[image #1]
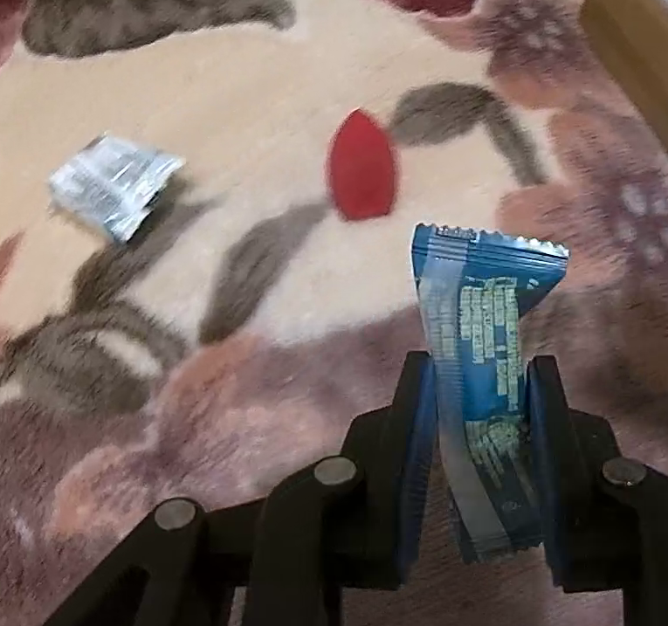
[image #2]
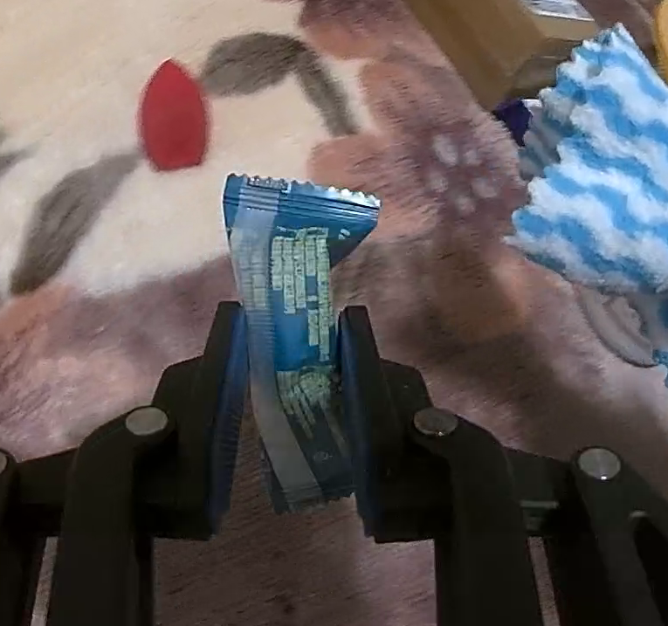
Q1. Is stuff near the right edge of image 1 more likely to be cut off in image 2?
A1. No

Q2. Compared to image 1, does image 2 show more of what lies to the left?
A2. No

